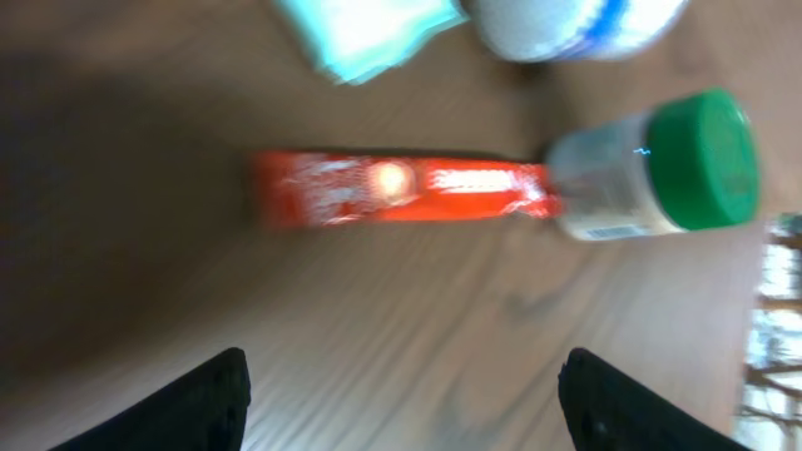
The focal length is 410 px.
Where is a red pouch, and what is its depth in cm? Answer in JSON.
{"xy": [321, 188], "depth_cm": 14.5}
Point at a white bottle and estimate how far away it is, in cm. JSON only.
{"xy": [535, 30], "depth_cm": 20.0}
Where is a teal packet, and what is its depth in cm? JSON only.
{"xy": [364, 35], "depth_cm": 16.1}
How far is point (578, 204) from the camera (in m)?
0.221
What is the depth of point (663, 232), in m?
0.202
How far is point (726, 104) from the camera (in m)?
0.188
